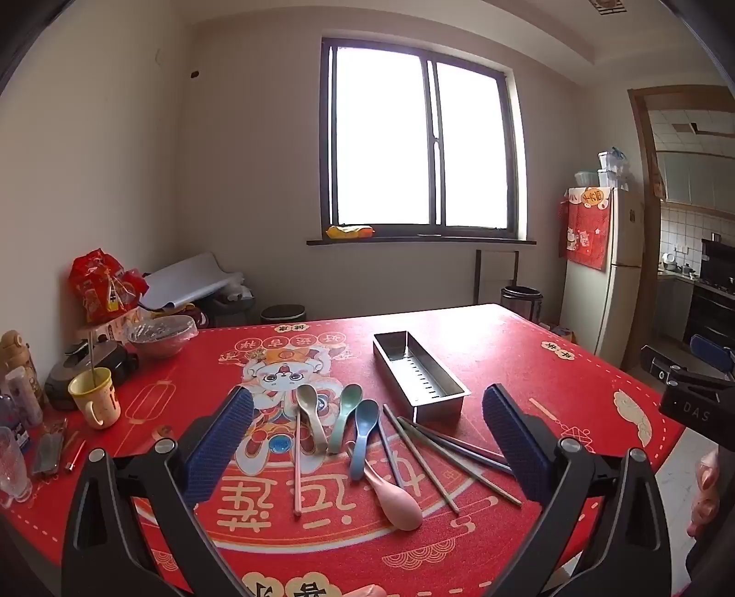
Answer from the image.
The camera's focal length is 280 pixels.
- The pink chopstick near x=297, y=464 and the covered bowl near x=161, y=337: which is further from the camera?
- The covered bowl.
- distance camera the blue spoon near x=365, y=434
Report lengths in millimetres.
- Approximately 356 mm.
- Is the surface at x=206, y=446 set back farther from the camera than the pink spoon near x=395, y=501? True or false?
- False.
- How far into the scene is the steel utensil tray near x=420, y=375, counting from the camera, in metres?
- Approximately 0.533 m.
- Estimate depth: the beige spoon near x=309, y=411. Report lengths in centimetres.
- Approximately 41.1 cm.
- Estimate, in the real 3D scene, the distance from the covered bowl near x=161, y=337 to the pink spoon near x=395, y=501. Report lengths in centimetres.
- Approximately 64.6 cm.
